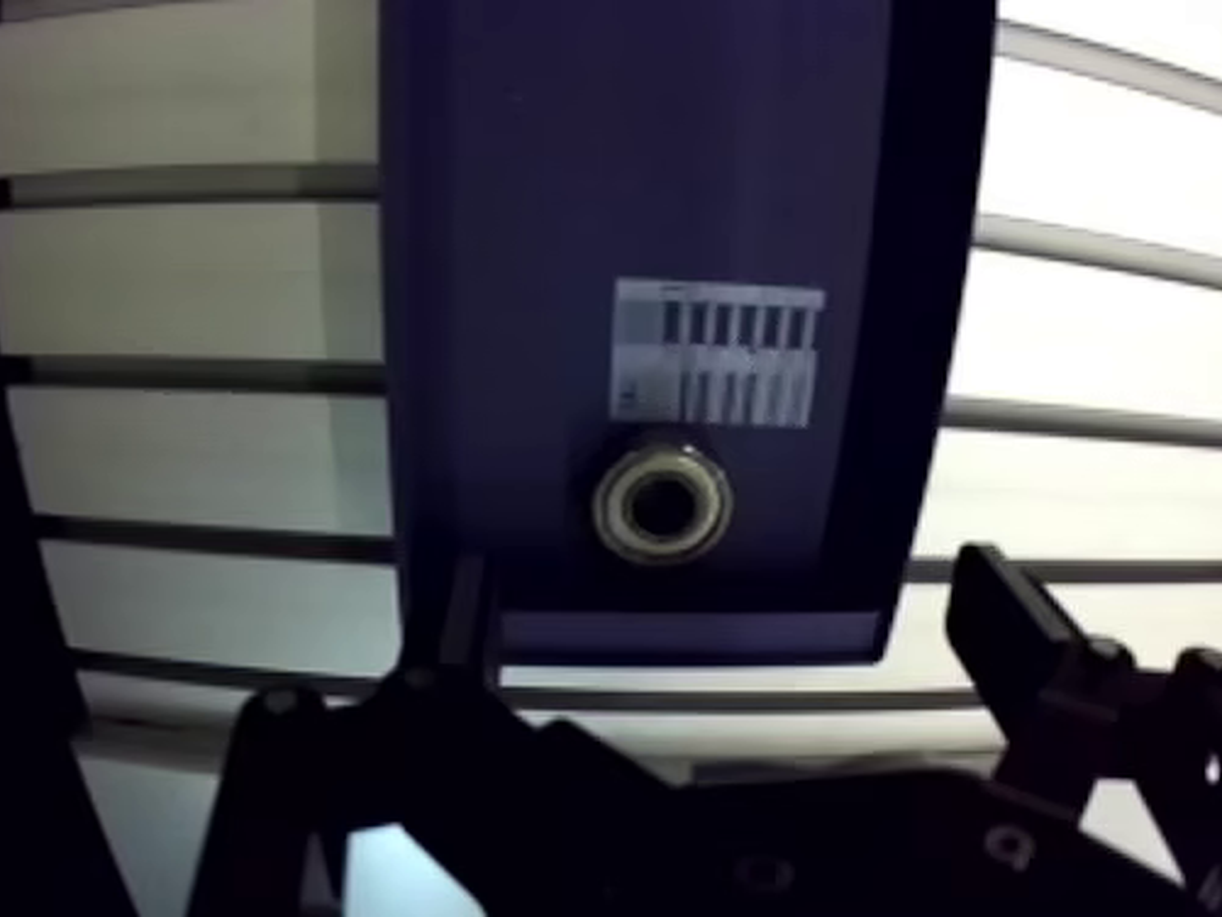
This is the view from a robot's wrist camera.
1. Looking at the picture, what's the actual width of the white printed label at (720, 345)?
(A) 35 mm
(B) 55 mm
A
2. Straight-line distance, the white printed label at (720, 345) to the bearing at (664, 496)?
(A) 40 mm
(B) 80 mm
A
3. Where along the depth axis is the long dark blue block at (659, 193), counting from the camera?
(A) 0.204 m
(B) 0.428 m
A
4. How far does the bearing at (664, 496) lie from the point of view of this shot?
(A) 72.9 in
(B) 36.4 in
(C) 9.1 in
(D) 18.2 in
C
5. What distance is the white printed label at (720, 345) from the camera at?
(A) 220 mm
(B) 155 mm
A
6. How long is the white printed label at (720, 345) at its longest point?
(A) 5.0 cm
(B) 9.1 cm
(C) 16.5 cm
A
